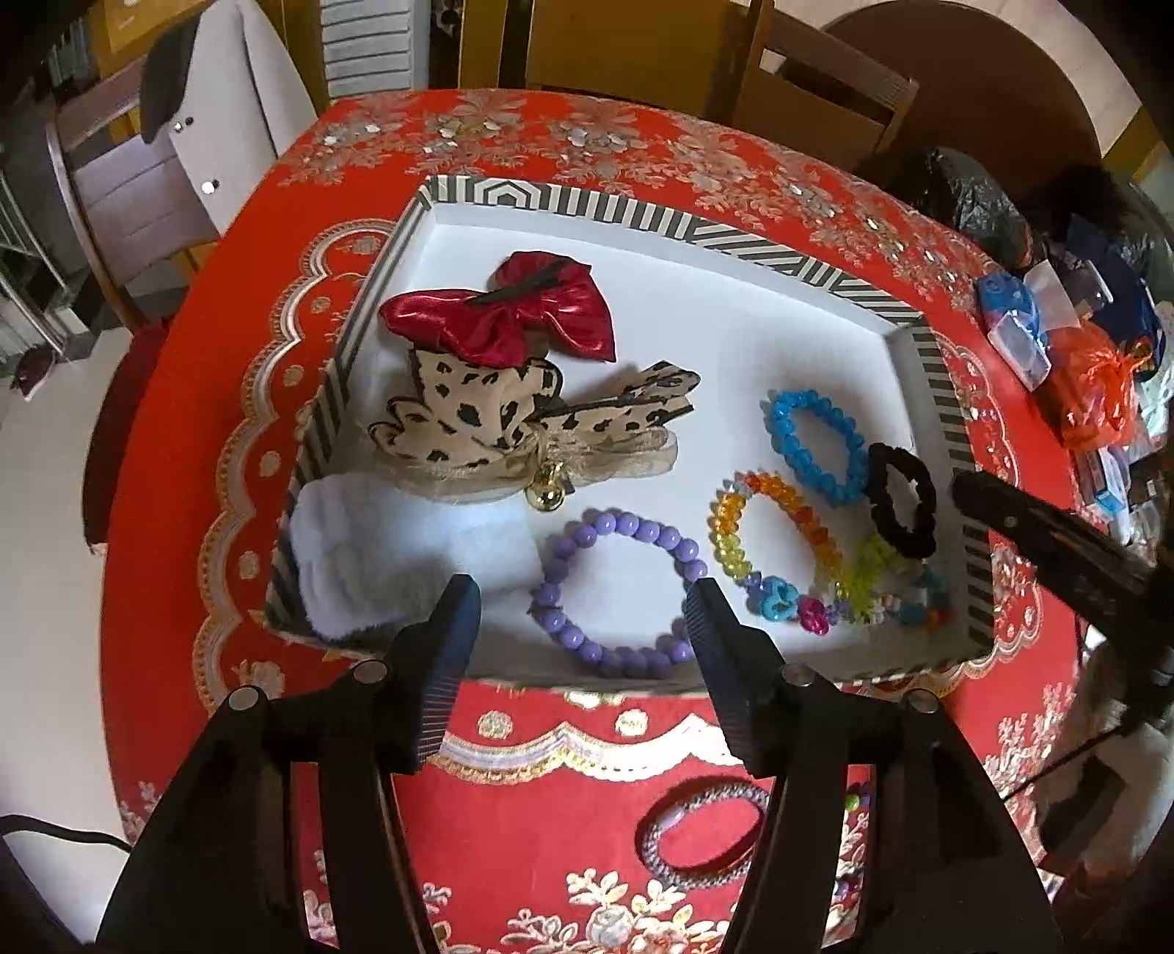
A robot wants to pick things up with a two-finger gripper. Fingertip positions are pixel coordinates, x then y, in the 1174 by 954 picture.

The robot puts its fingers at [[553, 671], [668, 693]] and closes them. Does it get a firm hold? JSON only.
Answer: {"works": false, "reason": "too_narrow"}

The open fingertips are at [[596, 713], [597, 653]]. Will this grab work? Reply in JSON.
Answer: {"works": true}

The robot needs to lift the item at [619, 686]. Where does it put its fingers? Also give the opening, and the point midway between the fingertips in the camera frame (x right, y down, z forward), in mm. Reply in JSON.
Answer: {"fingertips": [[578, 717], [586, 644]], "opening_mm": 27, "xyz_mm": [0, 70, 147]}

